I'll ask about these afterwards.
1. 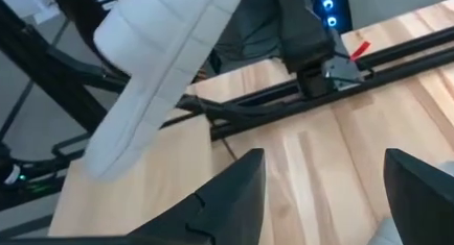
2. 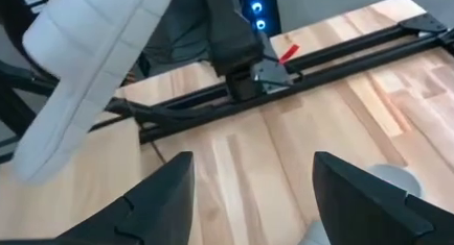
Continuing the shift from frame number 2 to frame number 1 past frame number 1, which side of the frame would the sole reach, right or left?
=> right
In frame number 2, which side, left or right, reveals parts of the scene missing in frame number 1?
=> right
